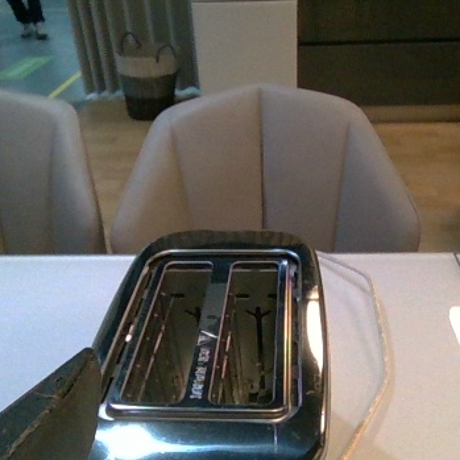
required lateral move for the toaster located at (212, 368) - left
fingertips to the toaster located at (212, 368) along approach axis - 18 centimetres
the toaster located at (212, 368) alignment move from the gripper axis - left 5 centimetres, then down 16 centimetres
